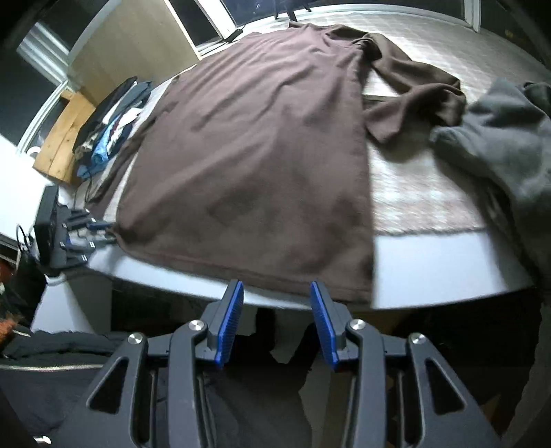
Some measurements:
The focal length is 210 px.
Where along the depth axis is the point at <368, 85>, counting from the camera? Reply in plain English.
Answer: The estimated depth of the point at <368, 85> from the camera is 226 millimetres.
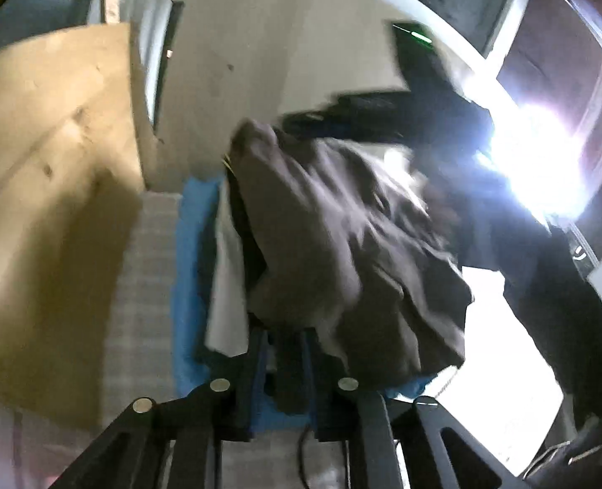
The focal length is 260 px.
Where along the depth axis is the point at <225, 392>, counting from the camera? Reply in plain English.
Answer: The estimated depth of the point at <225, 392> from the camera is 70 millimetres.
